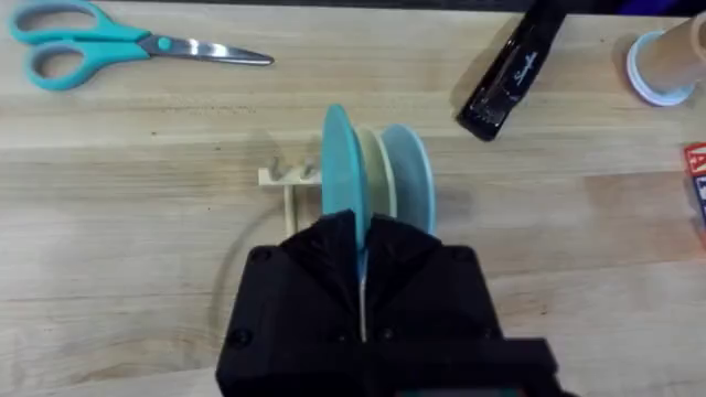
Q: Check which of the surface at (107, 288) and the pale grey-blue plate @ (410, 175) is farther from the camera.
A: the surface at (107, 288)
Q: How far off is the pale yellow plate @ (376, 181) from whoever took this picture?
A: 25.9 cm
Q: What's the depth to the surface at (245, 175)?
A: 34.7 cm
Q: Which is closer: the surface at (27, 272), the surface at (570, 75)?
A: the surface at (27, 272)
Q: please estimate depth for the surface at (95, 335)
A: 30.6 cm
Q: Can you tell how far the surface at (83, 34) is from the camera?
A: 33.4 cm
